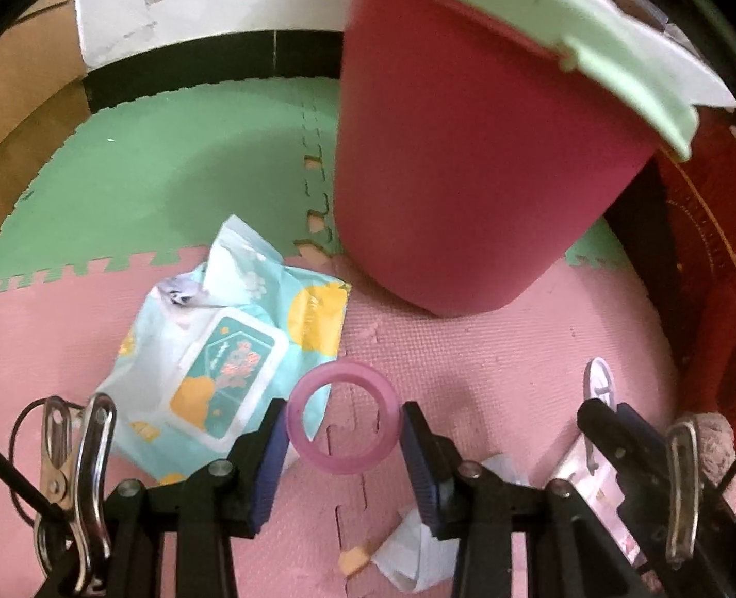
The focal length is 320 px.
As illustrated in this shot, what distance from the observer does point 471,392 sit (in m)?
0.24

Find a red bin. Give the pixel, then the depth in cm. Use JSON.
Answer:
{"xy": [469, 171], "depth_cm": 14.2}

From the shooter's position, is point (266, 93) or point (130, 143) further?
point (266, 93)

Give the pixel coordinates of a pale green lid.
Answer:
(613, 63)

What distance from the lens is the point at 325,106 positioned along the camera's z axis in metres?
0.49

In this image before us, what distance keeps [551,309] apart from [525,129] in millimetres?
260

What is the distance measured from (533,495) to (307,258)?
0.26m

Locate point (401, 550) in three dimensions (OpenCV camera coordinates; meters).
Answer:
(0.026, 0.161, 0.155)

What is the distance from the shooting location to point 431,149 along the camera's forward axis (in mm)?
143

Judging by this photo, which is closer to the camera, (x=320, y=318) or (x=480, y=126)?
(x=480, y=126)

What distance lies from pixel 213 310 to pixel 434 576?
0.25 meters

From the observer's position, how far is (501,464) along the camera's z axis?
0.21 m

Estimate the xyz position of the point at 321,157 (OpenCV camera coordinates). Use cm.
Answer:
(-5.8, -18.8, 38.4)

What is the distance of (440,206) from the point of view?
168 millimetres

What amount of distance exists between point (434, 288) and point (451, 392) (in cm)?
8.4

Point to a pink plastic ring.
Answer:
[347,466]

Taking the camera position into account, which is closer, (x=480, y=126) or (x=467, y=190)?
(x=480, y=126)

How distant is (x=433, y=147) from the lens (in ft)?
0.47

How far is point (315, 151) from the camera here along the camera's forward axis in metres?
0.39

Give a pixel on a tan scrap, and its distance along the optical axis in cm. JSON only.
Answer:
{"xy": [355, 560], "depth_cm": 15.7}

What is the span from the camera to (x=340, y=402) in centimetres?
21.8
